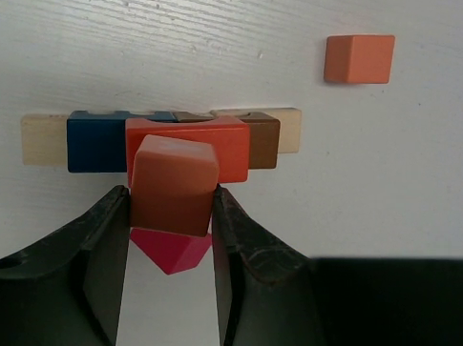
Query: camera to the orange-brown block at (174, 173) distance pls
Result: 13.6 centimetres
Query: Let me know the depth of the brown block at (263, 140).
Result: 21.6 centimetres
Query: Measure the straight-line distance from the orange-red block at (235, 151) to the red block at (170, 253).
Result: 10.0 centimetres
